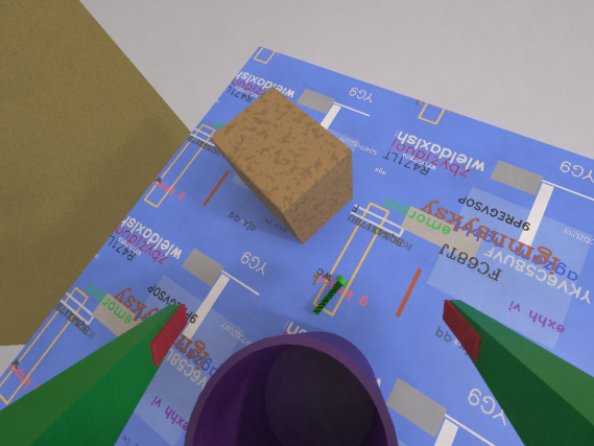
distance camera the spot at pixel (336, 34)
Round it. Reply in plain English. Along the camera's viewing axis, the spot at pixel (336, 34) is 1.25 m out.
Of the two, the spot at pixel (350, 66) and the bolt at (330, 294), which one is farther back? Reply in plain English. For the spot at pixel (350, 66) versus the bolt at (330, 294), the deeper object is the spot at pixel (350, 66).
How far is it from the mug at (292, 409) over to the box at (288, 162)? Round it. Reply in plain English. The vector from the mug at (292, 409) to the box at (288, 162) has a length of 0.14 m.
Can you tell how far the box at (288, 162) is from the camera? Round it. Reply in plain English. The box at (288, 162) is at a depth of 0.16 m.
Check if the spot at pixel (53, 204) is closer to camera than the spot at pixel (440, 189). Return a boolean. false
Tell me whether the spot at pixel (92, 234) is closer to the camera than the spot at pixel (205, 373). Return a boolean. false
